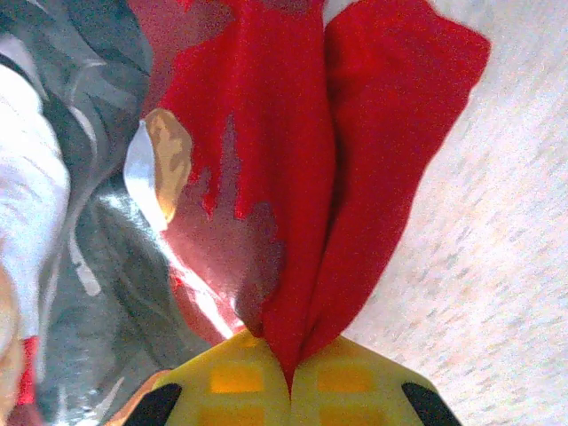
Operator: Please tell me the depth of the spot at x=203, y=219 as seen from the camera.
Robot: I'd estimate 0.133 m.
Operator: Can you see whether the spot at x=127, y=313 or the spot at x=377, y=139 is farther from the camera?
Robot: The spot at x=127, y=313, by depth.
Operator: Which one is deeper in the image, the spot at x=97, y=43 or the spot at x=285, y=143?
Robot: The spot at x=97, y=43, by depth.
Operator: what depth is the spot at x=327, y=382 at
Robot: It's roughly 0.064 m from the lens.
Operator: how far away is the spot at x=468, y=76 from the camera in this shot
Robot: Its depth is about 0.137 m.
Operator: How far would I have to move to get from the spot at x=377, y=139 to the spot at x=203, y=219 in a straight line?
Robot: Looks like 0.073 m.
